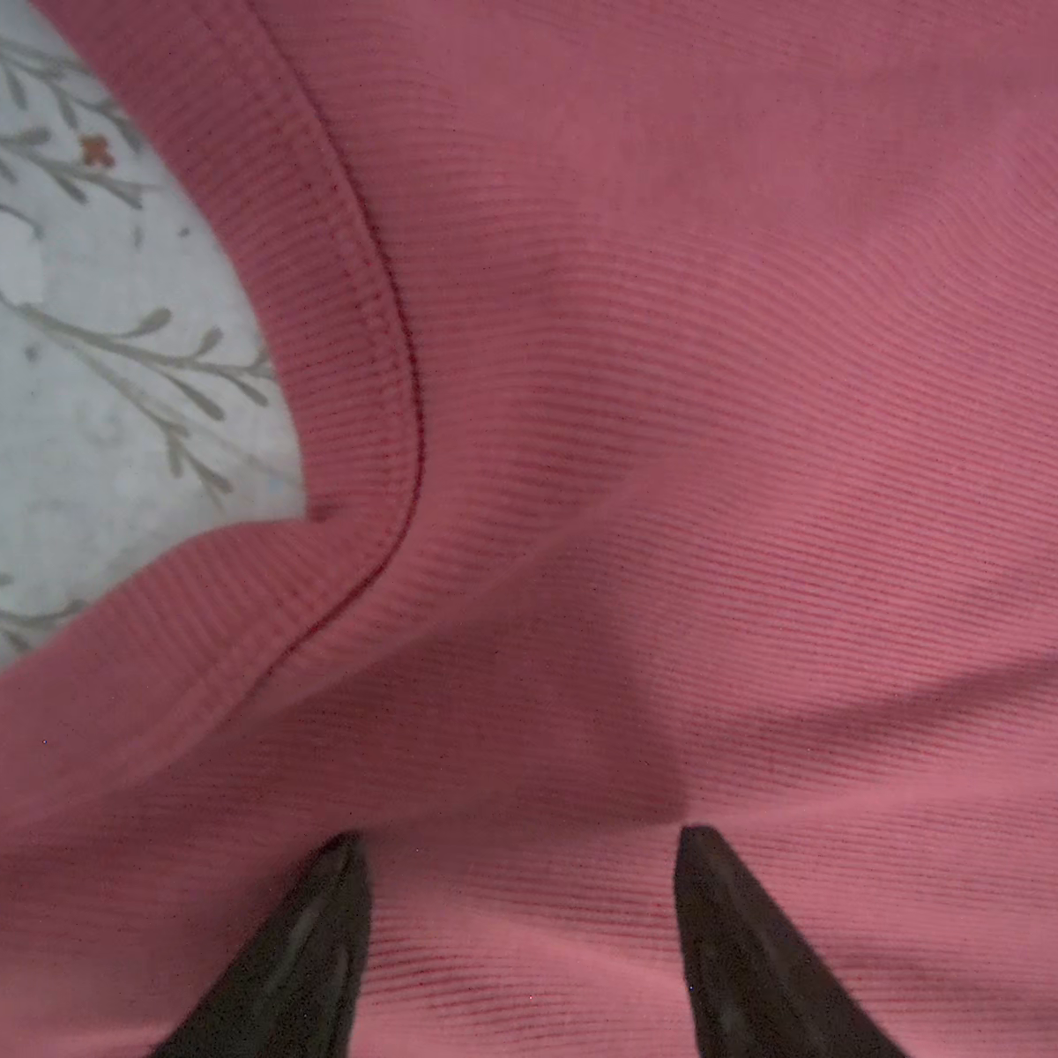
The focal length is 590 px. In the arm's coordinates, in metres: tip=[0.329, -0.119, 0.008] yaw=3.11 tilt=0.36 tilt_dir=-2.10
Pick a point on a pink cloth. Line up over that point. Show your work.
Pink cloth: pixel (853, 372)
Spot straight below the gripper: (525, 859)
Offset right in the image ≈ 0.049 m
Offset up in the image ≈ 0.072 m
Image right, in the arm's axes = (cos(yaw), sin(yaw)) = (cos(3.11), sin(3.11)) = (-1.000, 0.032)
Image up, in the arm's axes = (-sin(yaw), cos(yaw)) = (-0.032, -1.000)
Move = offset right × image right + offset up × image up = 0.049 × (-1.000, 0.032) + 0.072 × (-0.032, -1.000) = (-0.051, -0.070) m
New position = tip + move = (0.329, -0.119) + (-0.051, -0.070) = (0.278, -0.189) m
Length of the move = √((-0.051)² + (-0.070)²) = 0.087 m
Lined up to begin with (within 0.02 m)? 0.087 ≥ 0.02, so no
